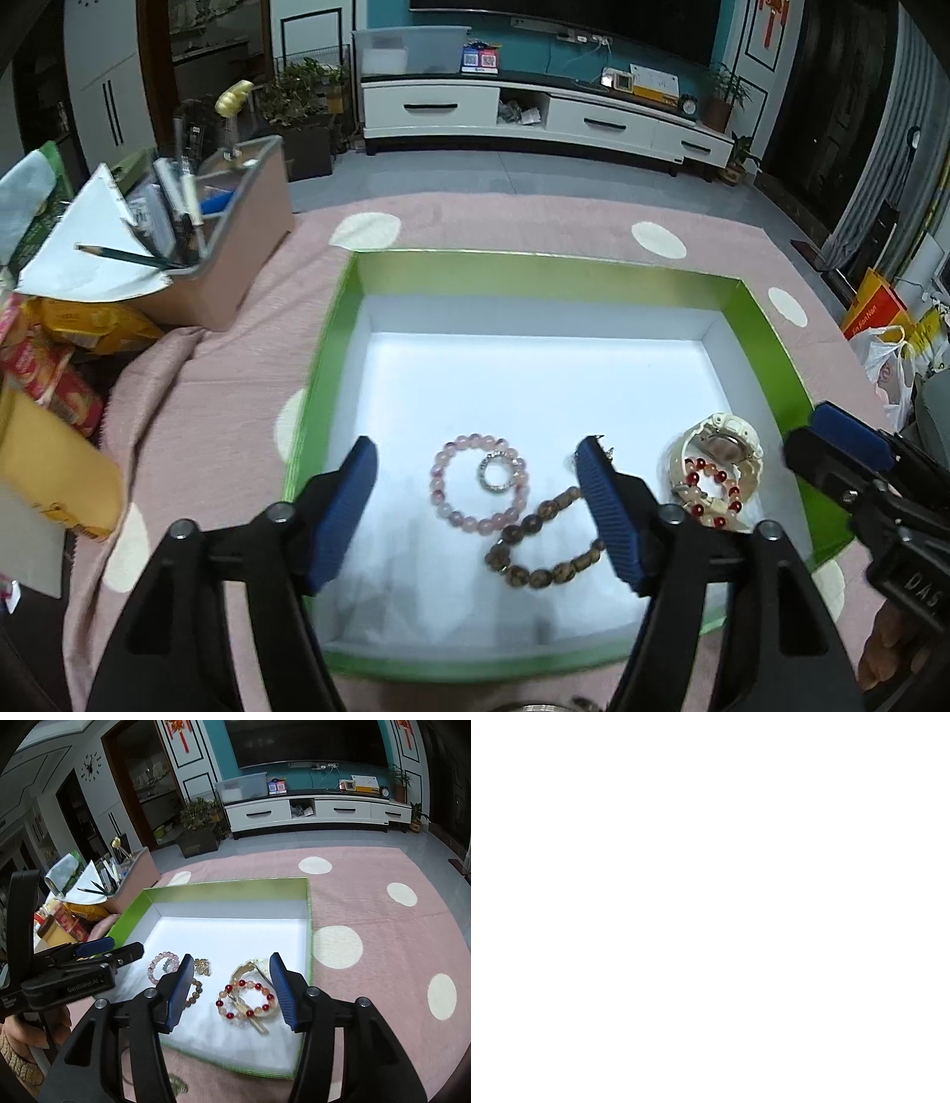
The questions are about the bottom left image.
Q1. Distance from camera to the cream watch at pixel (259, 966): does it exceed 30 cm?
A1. nope

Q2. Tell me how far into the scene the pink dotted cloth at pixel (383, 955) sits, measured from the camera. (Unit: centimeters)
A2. About 17 cm from the camera.

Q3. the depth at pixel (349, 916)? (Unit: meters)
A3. About 0.23 m from the camera.

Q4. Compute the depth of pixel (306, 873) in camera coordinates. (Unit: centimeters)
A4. Pixel (306, 873) sits about 33 cm away.

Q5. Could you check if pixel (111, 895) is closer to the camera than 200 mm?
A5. nope

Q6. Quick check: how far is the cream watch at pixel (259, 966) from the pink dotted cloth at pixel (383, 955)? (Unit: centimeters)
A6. I'd say 17 cm.

